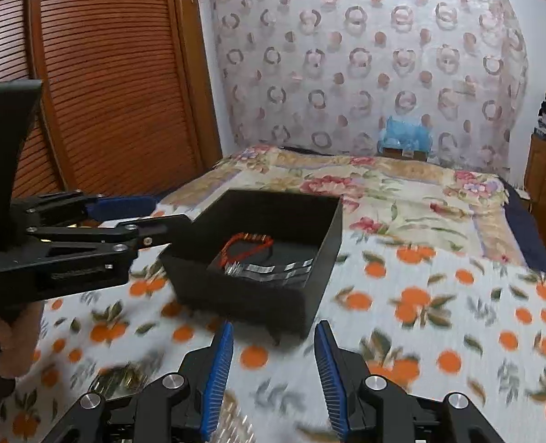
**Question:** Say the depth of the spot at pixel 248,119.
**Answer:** 2.231 metres

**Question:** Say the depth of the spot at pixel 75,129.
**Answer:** 0.756 metres

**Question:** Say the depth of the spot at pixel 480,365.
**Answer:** 0.146 metres

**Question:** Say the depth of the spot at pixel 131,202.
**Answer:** 0.205 metres

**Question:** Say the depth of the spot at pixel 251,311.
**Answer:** 0.205 metres

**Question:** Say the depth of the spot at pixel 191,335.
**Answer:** 0.214 metres

